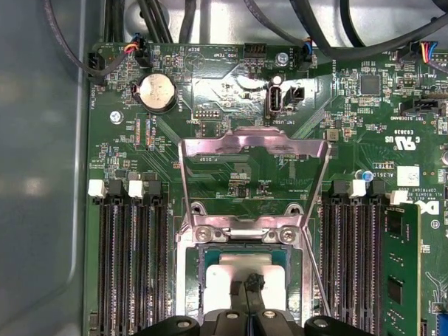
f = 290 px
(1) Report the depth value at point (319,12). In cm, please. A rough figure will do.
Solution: 19 cm
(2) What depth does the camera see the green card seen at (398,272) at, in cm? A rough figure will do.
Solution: 15 cm
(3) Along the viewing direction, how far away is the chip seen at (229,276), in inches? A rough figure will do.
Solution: 6 in
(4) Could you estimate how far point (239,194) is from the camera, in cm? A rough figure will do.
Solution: 17 cm
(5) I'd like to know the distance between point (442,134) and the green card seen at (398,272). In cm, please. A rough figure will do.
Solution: 9 cm
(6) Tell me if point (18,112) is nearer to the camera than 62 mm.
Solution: No
